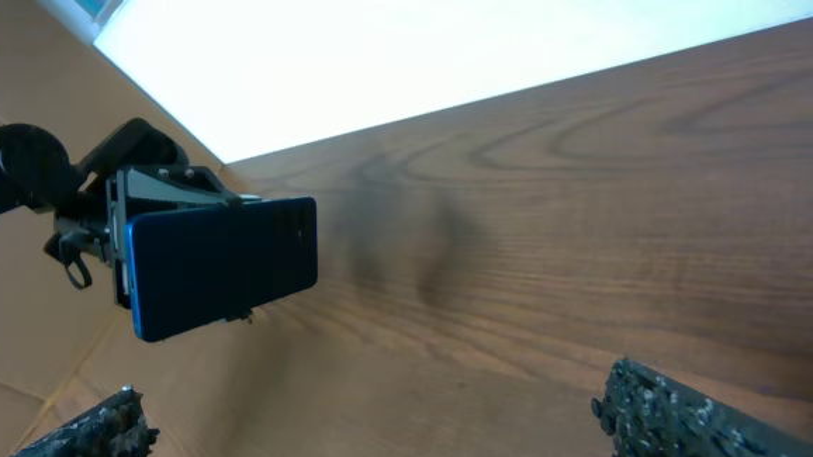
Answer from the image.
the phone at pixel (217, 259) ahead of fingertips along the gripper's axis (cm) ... 18
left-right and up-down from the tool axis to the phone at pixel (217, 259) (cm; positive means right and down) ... -9, 5
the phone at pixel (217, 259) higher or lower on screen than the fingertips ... higher
